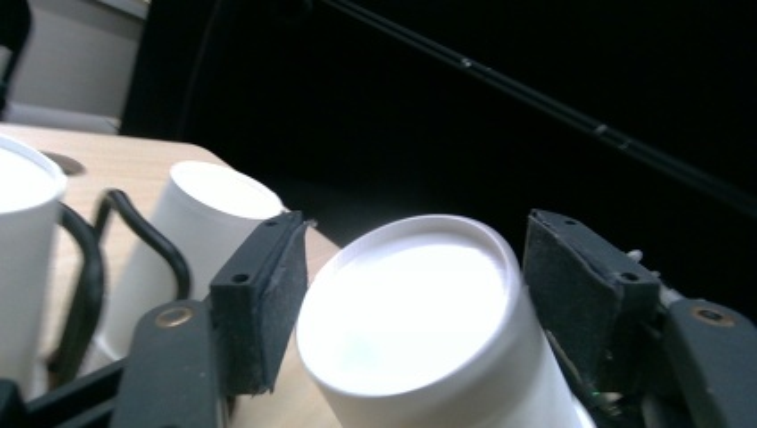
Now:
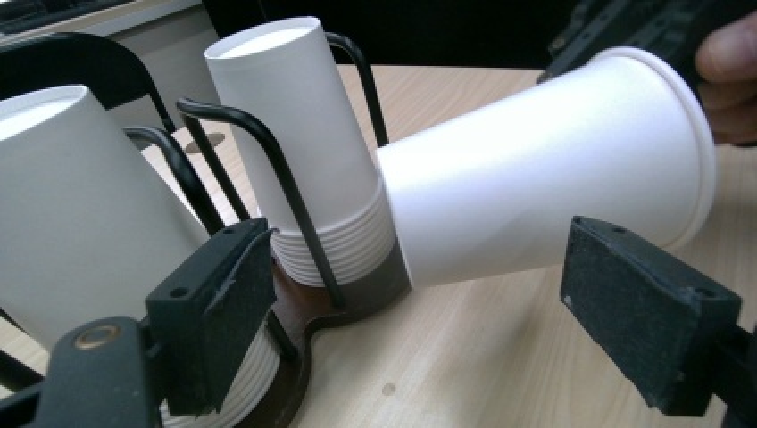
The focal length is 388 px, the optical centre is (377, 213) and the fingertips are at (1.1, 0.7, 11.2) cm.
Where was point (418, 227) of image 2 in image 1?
out of view
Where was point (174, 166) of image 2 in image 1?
[87, 278]
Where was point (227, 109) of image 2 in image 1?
[157, 235]
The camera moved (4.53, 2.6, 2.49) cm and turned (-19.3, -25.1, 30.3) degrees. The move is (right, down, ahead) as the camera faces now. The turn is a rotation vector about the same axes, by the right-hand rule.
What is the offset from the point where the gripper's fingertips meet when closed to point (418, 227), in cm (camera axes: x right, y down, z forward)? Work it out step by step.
Match in image 1: out of view, so can't triangulate
Estimated depth: about 11.9 cm
Right of the camera = (x - centre x) * depth / focal length = (418 - 377) * 11.9 / 388 = 1.3 cm
Down from the camera = (y - centre y) * depth / focal length = (227 - 213) * 11.9 / 388 = 0.4 cm
From the fingertips = (right, down, depth) - fingertips = (1.3, 0.4, 11.9) - (1.1, 0.7, 11.2) = (0.2, -0.3, 0.7) cm
Between the fingers? maybe
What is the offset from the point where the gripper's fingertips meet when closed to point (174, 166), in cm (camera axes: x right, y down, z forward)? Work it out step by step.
Match in image 1: (87, 278)
Lens distortion: small
Corrected for the turn = (87, 278) rotated by (19.3, 25.1, -30.3) degrees = (322, 221)
Disparity in x = 322 - 174 = 148 px
Pixels from centre = 322 - 377 = -55 px
Depth = (focal length * move right - pixels from centre * move ahead) / disparity = (388 * 4.53 - (-55) * 2.49) / 148 = (1757.64 - (-136.95)) / 148 = 1894.59 / 148 = 12.8 cm
Right of the camera = (x - centre x) * depth / focal length = (174 - 377) * 12.8 / 388 = -6.7 cm
Down from the camera = (y - centre y) * depth / focal length = (166 - 213) * 12.8 / 388 = -1.6 cm
From the fingertips = (right, down, depth) - fingertips = (-6.7, -1.6, 12.8) - (1.1, 0.7, 11.2) = (-7.8, -2.3, 1.6) cm
Between the fingers? no
